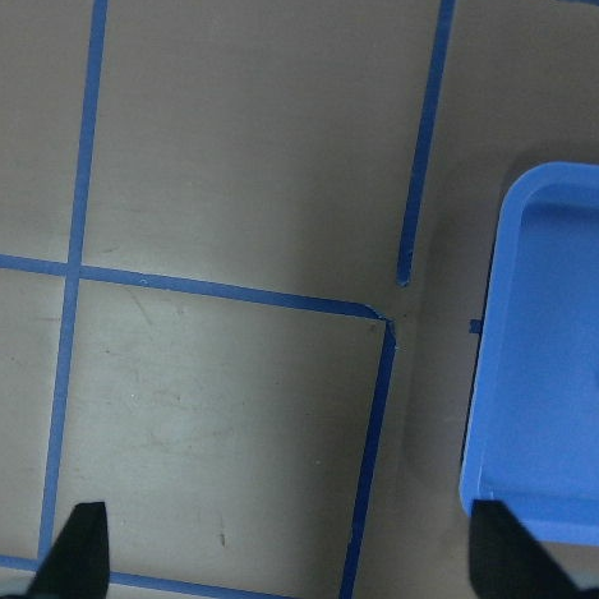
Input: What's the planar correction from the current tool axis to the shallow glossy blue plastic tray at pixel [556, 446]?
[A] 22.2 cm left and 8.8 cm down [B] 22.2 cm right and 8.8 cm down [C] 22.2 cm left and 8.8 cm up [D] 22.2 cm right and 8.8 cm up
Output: B
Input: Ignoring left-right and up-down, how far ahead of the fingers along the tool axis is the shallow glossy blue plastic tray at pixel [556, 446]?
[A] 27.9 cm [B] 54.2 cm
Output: A
